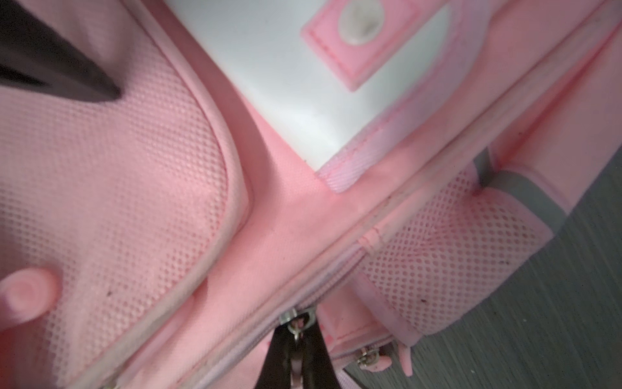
Input: How far does the camera sit from the point at 96,171, in m?
Output: 0.080 m.
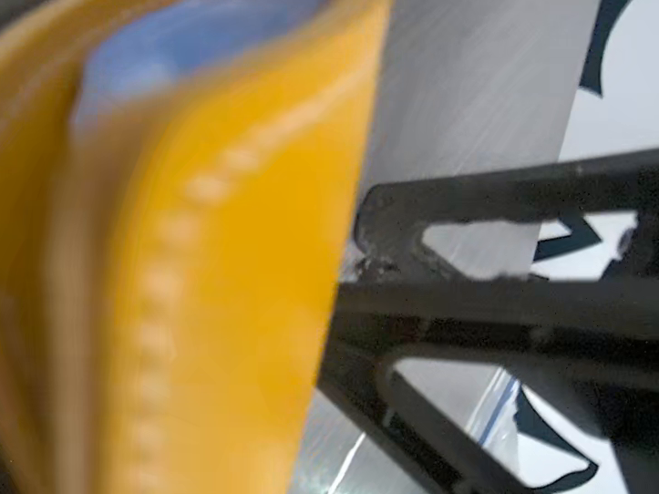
Input: How far does the camera sit from the point at 540,28, in m?
Output: 0.282 m.
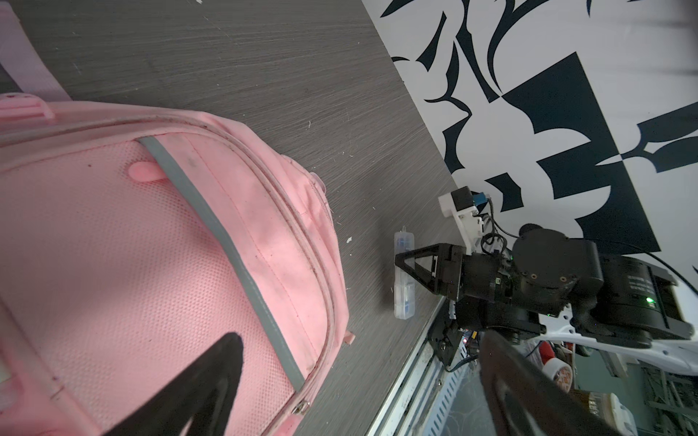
Input: How far does the camera sit from the point at 581,61, in m?
Output: 0.454 m.
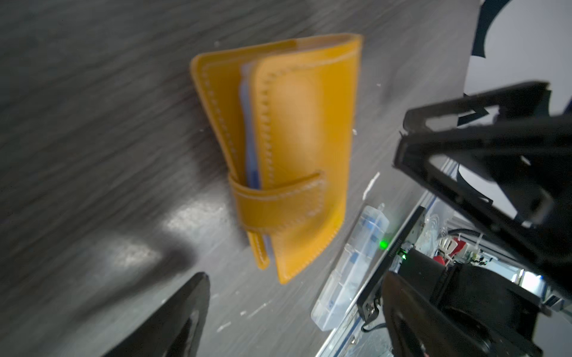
Input: How far does the camera sit from the point at 234,268, in m?
Output: 0.121 m.
